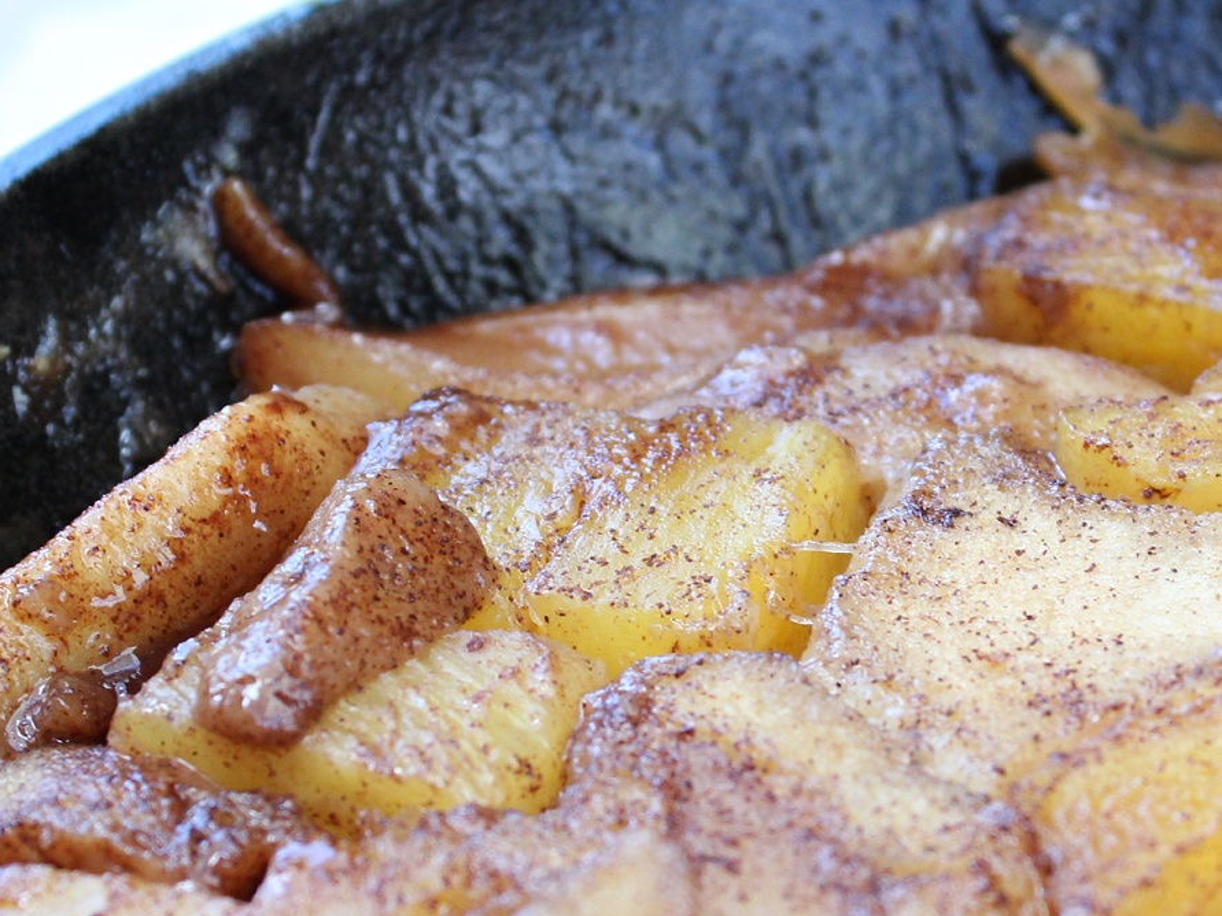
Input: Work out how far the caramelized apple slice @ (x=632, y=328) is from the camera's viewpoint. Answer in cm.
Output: I'd estimate 27.0 cm.
